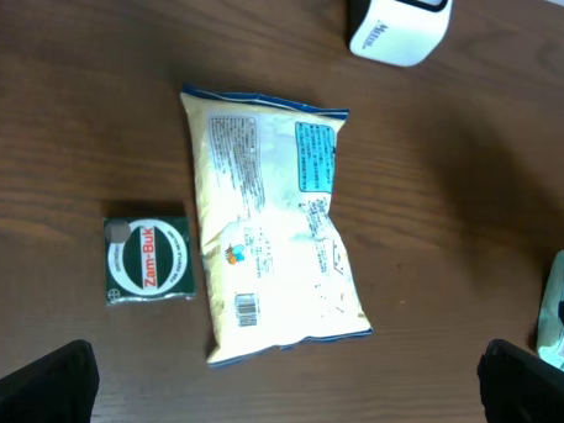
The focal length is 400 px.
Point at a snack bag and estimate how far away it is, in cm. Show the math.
Pixel: (285, 302)
Opposite edges: (264, 96), (289, 344)
Size in the image = sqrt((289 - 264)^2 + (344 - 96)^2) = 249 px
Physical size ≈ 19.5 cm
Distance = focal length * physical size / size in the image = 400 * 19.5 / 249 = 31.3 cm
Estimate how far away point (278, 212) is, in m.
0.301
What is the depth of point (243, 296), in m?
0.303
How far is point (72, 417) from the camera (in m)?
0.084
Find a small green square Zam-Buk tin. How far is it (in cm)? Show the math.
Pixel: (148, 241)
Opposite edges: (106, 261), (192, 256)
Size in the image = sqrt((192 - 106)^2 + (261 - 256)^2) = 86 px
Physical size ≈ 6.1 cm
Distance = focal length * physical size / size in the image = 400 * 6.1 / 86 = 28.4 cm
